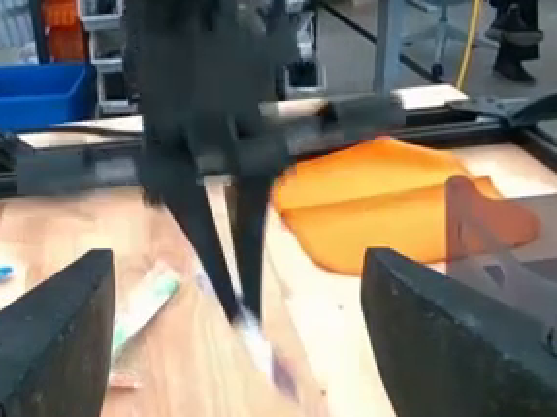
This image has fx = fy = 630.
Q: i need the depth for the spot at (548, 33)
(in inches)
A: 150.1 in.
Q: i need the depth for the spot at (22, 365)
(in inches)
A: 2.5 in.
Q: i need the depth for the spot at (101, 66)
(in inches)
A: 85.3 in.
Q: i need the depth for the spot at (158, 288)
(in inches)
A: 19.0 in.
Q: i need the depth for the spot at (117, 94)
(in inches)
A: 88.2 in.
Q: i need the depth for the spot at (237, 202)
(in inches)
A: 11.7 in.
